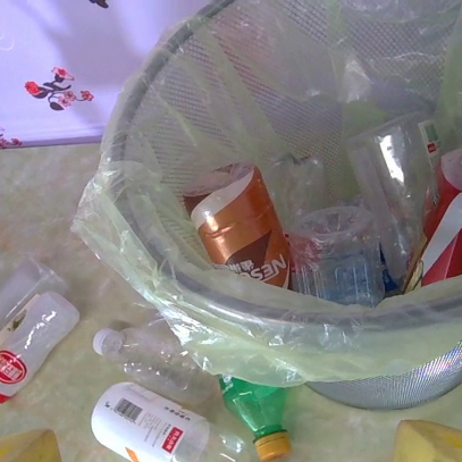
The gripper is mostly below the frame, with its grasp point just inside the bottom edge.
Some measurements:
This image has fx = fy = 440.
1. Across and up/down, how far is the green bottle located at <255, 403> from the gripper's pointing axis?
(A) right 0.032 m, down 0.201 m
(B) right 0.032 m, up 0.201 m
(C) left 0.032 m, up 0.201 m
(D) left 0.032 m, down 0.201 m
A
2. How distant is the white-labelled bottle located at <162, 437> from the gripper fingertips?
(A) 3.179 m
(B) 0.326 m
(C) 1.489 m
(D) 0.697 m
B
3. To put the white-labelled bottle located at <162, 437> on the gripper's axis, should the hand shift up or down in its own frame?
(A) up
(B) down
B
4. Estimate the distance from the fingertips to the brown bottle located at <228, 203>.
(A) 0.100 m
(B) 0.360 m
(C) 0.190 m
C
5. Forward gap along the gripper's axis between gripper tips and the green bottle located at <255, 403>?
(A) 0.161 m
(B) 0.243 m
B
